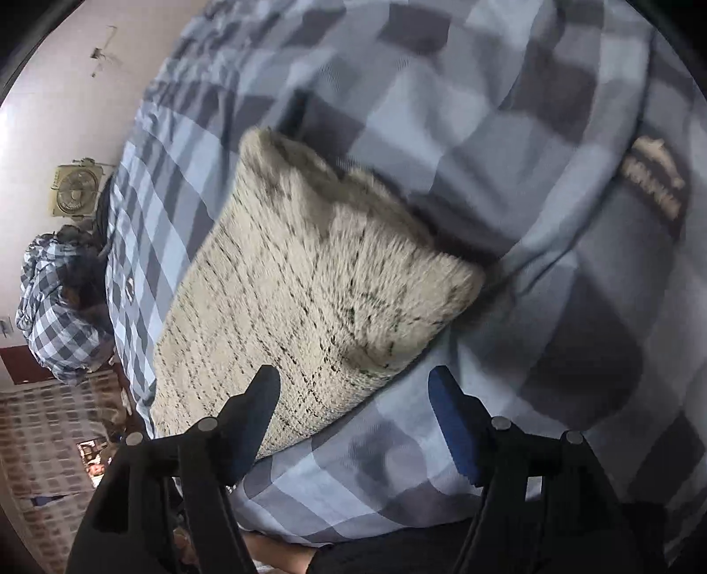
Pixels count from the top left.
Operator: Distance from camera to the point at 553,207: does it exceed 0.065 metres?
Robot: yes
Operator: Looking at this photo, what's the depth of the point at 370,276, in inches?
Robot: Estimated at 5 inches.
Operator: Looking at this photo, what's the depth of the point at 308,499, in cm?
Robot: Its depth is about 23 centimetres.
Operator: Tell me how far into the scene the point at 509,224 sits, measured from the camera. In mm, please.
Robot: 136 millimetres from the camera.
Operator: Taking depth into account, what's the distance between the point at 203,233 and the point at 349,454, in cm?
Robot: Somewhere around 29 centimetres.
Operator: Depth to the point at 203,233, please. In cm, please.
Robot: It's roughly 29 centimetres from the lens.
